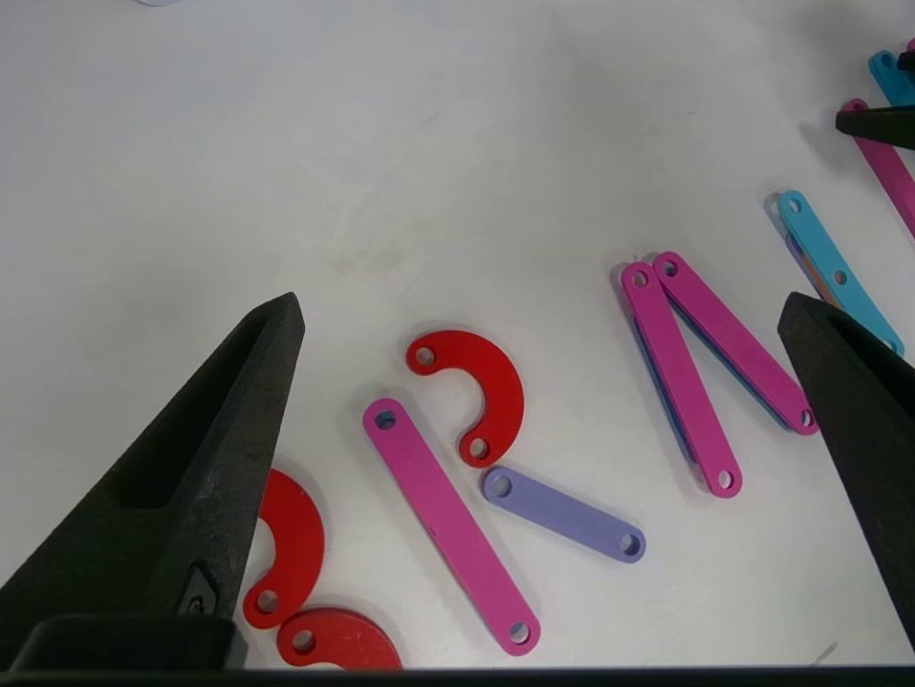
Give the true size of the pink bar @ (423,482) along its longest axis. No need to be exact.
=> Looks like 13 centimetres.
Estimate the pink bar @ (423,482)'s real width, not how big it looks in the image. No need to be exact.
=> 2 centimetres
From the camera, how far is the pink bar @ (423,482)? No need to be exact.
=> It's 28 centimetres away.
